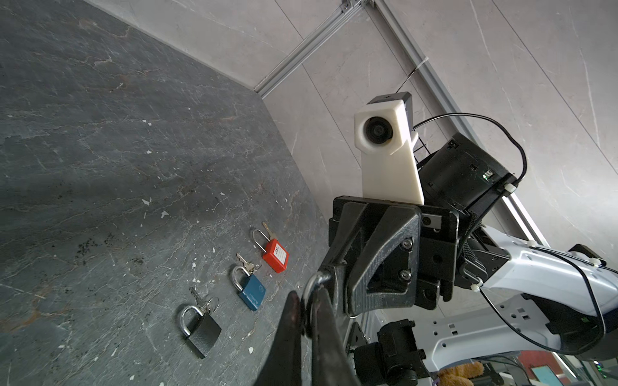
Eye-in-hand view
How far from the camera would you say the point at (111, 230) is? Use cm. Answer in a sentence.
The distance between the lens and the point at (111, 230) is 22.5 cm.
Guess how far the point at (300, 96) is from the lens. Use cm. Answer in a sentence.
The range from the camera to the point at (300, 96) is 78.9 cm.
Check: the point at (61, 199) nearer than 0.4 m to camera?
Yes.
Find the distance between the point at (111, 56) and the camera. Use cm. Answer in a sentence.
The depth of the point at (111, 56) is 33.0 cm.
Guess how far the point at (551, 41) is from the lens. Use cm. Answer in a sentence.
The camera sees the point at (551, 41) at a depth of 53.8 cm.
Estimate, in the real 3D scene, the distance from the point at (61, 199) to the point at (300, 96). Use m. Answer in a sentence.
The actual distance between the point at (61, 199) and the point at (300, 96) is close to 0.693 m.
